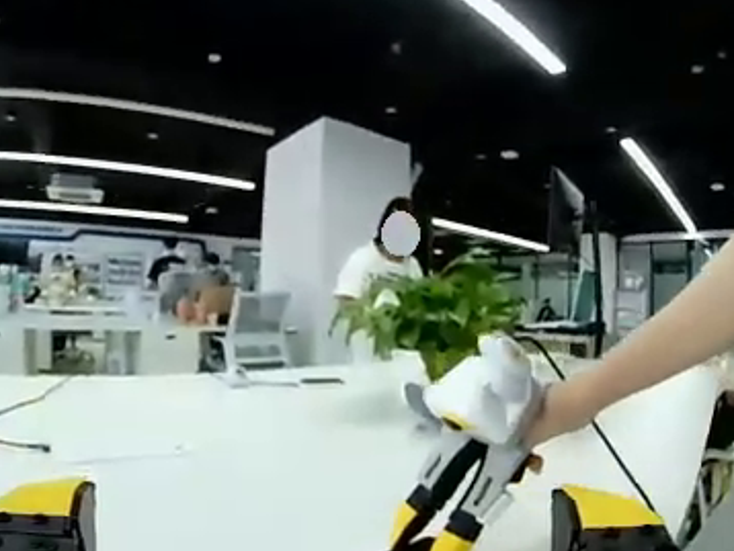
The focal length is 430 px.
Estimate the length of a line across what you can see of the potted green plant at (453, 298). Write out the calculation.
Physical span ≈ 30.7 cm
Opposite edges: (375, 351), (496, 269)
Apparent span = √((496 − 375)² + (351 − 269)²) = 146 px
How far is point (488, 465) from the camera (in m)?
0.31
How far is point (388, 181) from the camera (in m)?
3.54
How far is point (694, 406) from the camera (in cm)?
67.8
